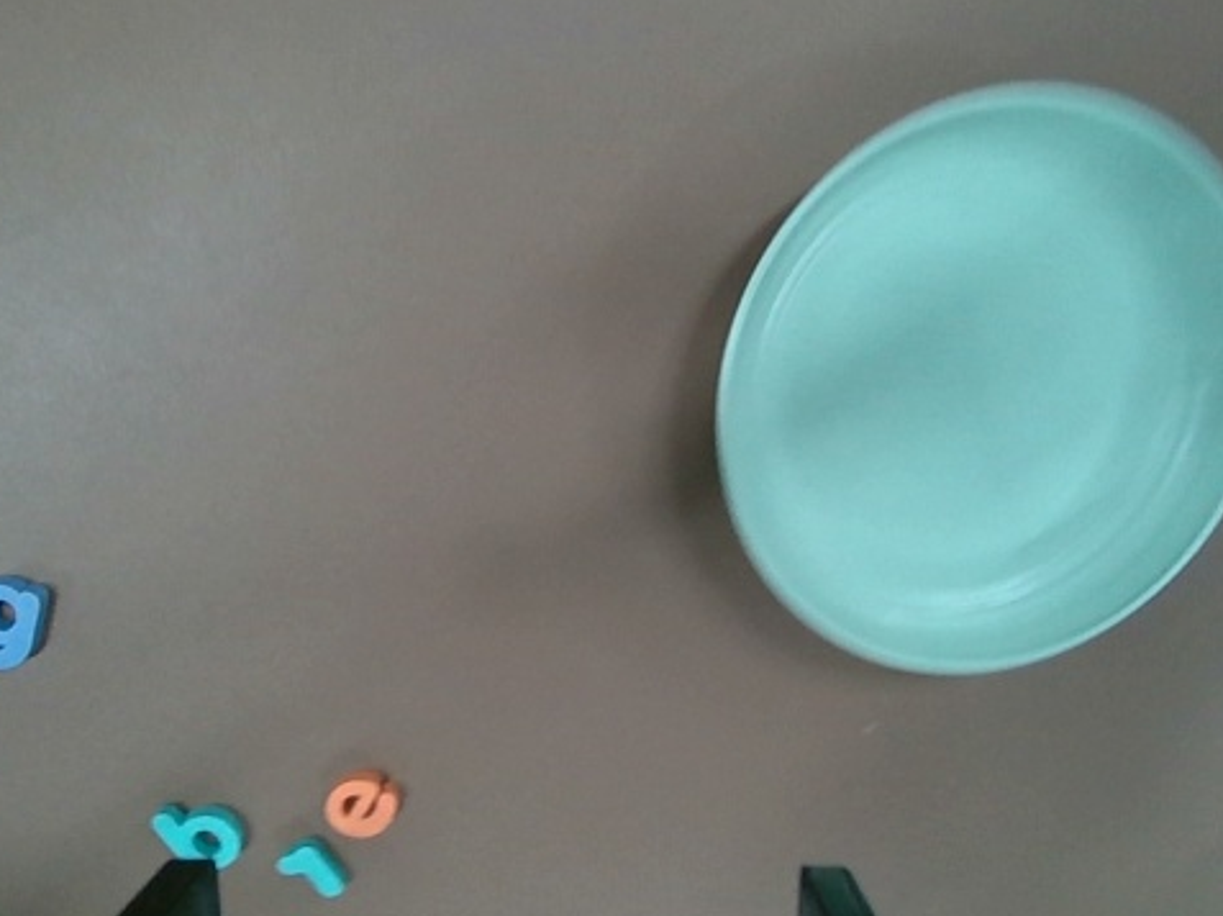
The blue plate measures 20.0 cm across.
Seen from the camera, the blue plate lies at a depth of 35.6 cm.
